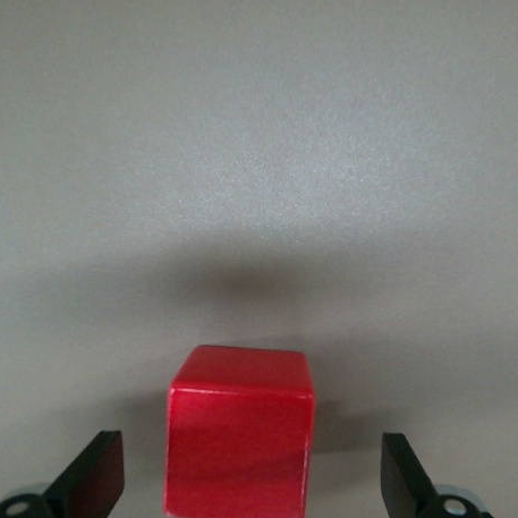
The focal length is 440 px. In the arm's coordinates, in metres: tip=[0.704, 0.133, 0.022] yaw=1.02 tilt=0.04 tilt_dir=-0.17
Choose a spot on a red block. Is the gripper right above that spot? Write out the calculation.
Red block: pixel (240, 434)
Where the gripper would land: (253, 443)
Gap right in the picture ≈ -0.003 m
Gap up in the picture ≈ 0.011 m
Picture right, in the arm's axes = (cos(yaw), sin(yaw)) = (cos(1.02), sin(1.02)) = (0.523, 0.852)
Picture up, in the arm's axes = (-sin(yaw), cos(yaw)) = (-0.852, 0.523)
Move = gap right · picture right + gap up · picture up = -0.003 · (0.523, 0.852) + 0.011 · (-0.852, 0.523) = (-0.011, 0.003) m
Goal = tip + move = (0.704, 0.133) + (-0.011, 0.003) = (0.693, 0.136) m
Distance to move = √((-0.011)² + 0.003²) = 0.011 m
Lined up (within 0.02 m)? 0.011 < 0.02, so yes
